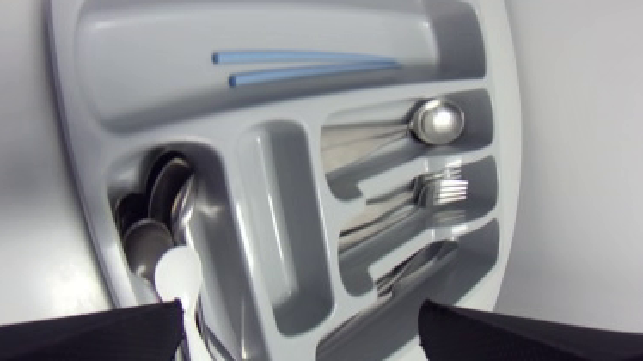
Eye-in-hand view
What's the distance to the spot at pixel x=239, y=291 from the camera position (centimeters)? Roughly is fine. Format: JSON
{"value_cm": 21}
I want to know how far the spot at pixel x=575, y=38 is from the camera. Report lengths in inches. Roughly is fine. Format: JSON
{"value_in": 20}
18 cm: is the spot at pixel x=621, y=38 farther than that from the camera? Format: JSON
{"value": true}
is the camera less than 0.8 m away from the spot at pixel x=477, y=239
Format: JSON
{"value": true}
